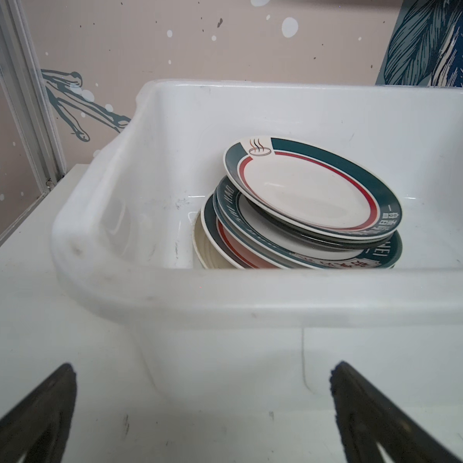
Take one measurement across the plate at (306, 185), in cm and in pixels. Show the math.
Real size ~ 17.2 cm
Edge pixels: (226, 150), (397, 226)
Size in pixels = sqrt((397 - 226)**2 + (226 - 150)**2) = 187 px
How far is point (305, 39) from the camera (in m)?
0.386
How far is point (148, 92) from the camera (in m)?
0.253
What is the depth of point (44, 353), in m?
0.207
